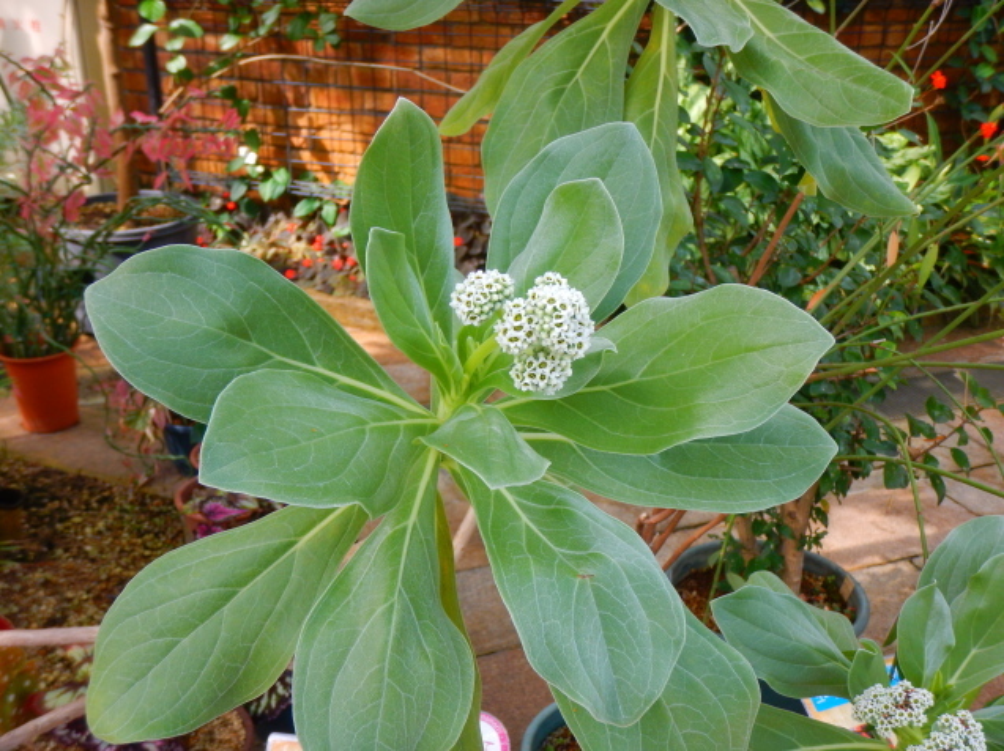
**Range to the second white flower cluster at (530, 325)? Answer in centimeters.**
about 53.7 cm

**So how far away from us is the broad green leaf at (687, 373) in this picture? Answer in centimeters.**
about 55.5 cm

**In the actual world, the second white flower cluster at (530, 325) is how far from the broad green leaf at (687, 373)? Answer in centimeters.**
about 7.0 cm

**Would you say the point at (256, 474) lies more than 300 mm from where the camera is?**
yes

